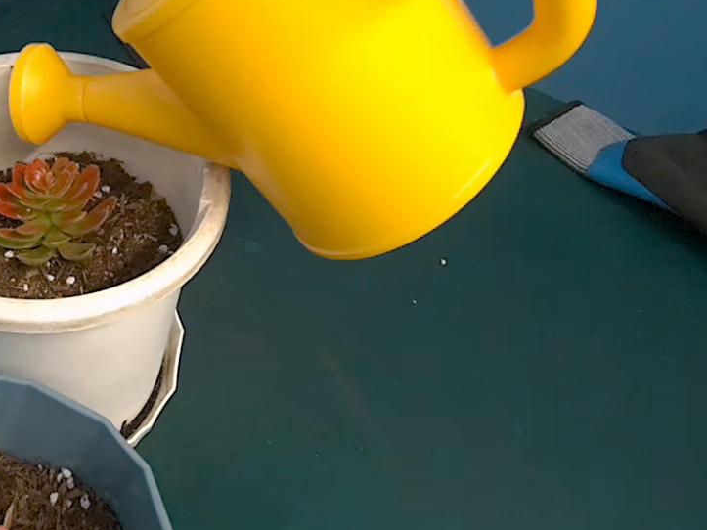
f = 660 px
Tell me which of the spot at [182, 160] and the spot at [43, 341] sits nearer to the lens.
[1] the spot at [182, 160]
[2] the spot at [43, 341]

2

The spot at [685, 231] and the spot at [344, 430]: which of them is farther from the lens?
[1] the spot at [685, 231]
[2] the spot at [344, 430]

1

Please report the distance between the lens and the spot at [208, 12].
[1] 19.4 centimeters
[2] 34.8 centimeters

1

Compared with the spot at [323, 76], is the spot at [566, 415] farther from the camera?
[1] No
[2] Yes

2

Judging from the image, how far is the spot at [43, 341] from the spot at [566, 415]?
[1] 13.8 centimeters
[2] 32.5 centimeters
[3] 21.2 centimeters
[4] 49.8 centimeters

2

